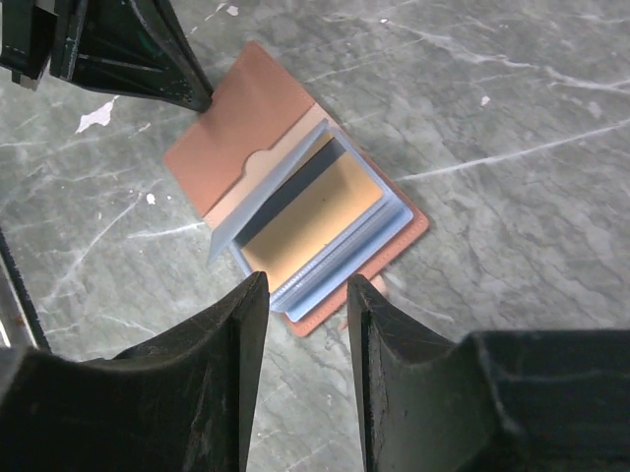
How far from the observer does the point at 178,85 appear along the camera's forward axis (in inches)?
9.08

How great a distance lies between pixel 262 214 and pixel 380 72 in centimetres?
11.2

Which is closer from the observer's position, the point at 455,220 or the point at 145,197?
the point at 455,220

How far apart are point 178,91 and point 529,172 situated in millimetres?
209

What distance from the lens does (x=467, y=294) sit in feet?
0.700

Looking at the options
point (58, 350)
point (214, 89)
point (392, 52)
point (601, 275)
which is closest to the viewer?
point (601, 275)

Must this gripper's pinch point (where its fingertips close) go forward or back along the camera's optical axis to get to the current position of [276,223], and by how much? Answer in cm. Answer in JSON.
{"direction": "forward", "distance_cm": 8.4}

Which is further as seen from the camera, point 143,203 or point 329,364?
point 143,203

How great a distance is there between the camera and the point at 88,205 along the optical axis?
0.948 ft

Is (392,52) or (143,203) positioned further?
(143,203)

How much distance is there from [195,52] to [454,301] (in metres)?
0.238

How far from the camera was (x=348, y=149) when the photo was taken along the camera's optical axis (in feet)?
0.756

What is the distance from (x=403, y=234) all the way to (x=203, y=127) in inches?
5.91

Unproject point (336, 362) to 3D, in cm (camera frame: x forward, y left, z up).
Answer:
(23.1, -0.8, -7.7)

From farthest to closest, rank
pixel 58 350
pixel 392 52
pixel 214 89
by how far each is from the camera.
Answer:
pixel 58 350
pixel 214 89
pixel 392 52

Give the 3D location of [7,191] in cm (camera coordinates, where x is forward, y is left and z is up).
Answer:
(31.3, 25.7, 3.4)

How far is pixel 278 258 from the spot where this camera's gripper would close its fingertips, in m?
0.083

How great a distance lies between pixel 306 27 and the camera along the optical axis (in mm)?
248

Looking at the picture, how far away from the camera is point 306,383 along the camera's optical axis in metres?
0.235

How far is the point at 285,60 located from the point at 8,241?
0.266 meters

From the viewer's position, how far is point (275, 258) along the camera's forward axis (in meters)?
0.230

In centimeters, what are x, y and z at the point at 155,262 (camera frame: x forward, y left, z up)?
(27.0, 11.7, -2.0)

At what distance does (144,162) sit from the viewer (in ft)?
0.908

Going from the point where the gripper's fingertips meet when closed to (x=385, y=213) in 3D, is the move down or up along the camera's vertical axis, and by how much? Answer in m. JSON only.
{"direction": "up", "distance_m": 0.028}

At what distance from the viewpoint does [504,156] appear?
0.695 ft

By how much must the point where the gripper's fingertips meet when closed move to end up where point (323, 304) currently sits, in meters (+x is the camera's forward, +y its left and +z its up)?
(0.082, -0.004, -0.026)

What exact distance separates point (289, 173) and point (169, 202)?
94 mm
